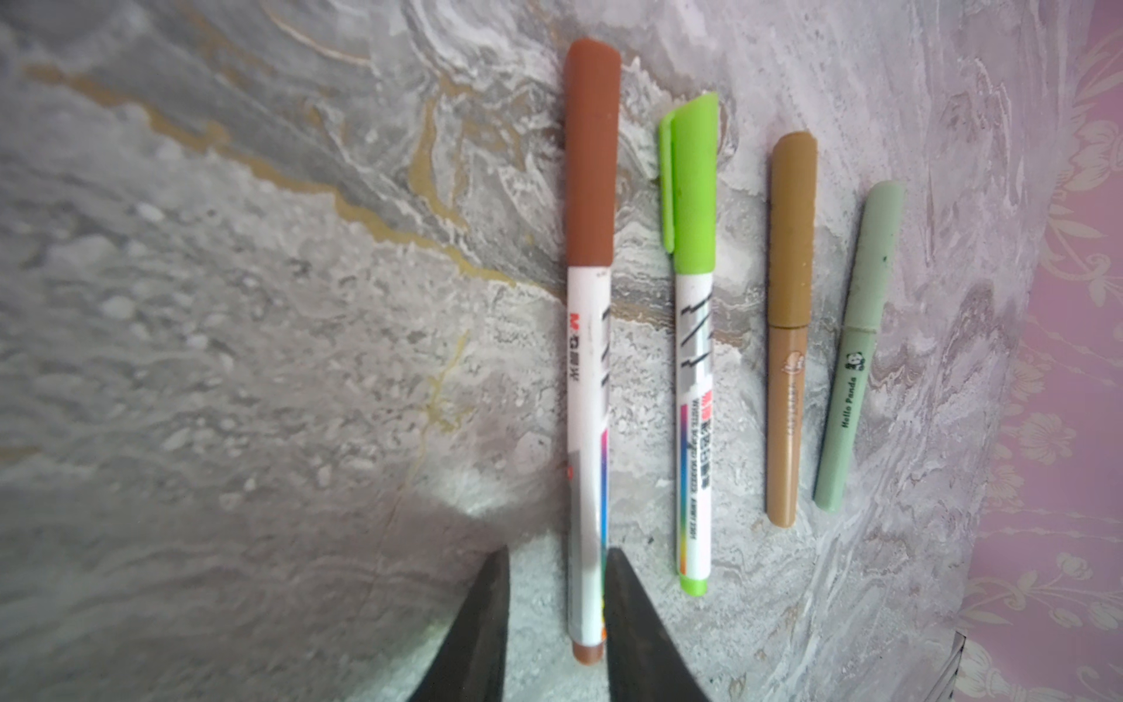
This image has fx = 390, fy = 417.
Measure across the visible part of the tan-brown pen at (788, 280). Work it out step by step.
Physical size ~ 13.7 cm
Opposite edges: (779, 525), (795, 133)
Apparent size = sqrt((795 - 779)**2 + (525 - 133)**2) = 392 px
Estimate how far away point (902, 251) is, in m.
0.206
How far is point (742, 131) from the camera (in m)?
0.123
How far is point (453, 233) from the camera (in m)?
0.080
